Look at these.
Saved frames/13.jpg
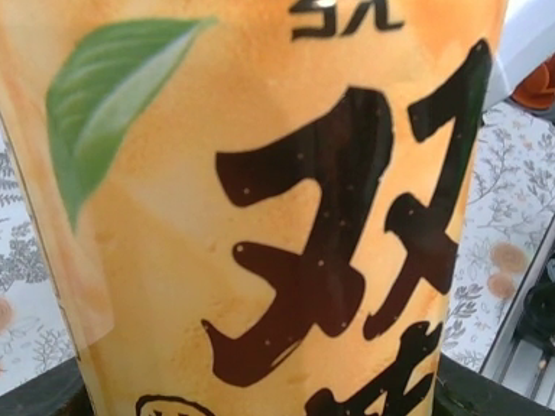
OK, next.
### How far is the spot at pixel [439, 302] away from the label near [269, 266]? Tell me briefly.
~2.6 cm

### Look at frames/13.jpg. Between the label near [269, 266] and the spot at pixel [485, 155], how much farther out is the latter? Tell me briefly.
My estimate is 64.4 cm.

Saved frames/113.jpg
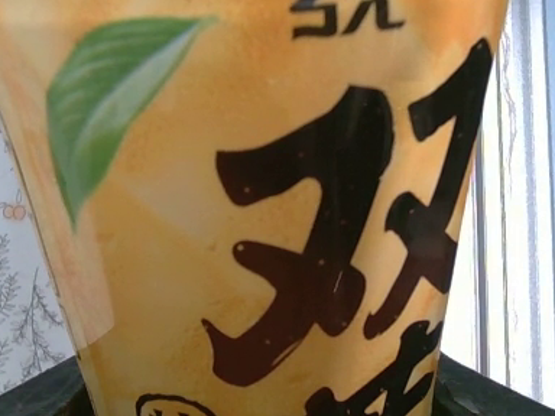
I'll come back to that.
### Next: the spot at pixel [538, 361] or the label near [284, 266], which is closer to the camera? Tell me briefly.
Should be the label near [284, 266].

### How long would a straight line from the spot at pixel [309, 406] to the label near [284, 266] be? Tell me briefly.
They're about 1.9 cm apart.

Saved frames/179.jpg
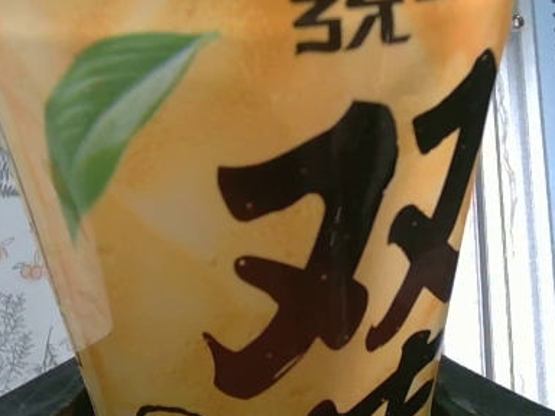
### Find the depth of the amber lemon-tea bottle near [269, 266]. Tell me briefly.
The depth is 5.2 cm.

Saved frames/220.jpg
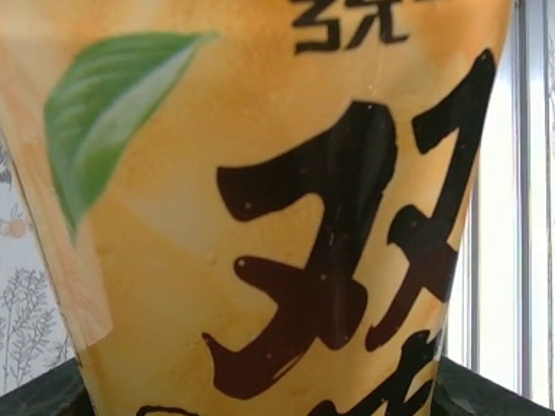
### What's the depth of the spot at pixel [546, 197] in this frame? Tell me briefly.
It's roughly 35.1 cm from the lens.

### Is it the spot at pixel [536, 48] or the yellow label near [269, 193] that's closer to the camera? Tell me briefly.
Pretty sure it's the yellow label near [269, 193].

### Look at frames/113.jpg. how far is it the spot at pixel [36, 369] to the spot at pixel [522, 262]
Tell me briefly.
Looks like 32.1 cm.

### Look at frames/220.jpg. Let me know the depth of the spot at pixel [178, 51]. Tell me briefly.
I'd estimate 4.5 cm.

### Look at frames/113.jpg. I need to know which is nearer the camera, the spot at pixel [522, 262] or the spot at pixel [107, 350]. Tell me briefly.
Pretty sure it's the spot at pixel [107, 350].

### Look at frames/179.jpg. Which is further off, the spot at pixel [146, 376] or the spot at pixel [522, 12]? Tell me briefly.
The spot at pixel [522, 12] sits farther back.

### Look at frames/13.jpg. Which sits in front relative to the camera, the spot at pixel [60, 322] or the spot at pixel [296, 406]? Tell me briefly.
The spot at pixel [296, 406], by the look of it.

